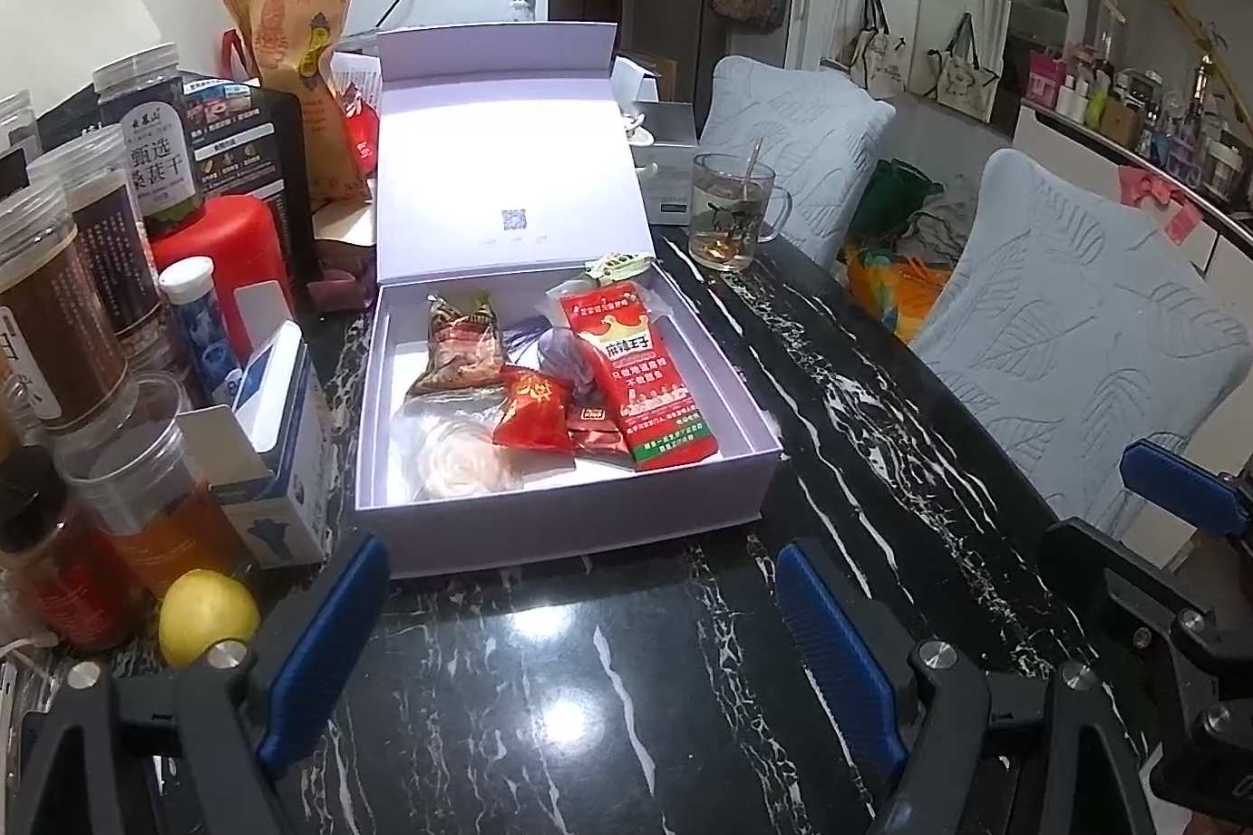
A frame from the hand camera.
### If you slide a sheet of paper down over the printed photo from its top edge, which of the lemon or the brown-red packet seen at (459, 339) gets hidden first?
The brown-red packet

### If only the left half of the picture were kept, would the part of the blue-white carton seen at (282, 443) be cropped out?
No

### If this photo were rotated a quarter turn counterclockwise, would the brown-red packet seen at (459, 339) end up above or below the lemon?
Above

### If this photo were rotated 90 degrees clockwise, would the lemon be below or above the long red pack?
Above

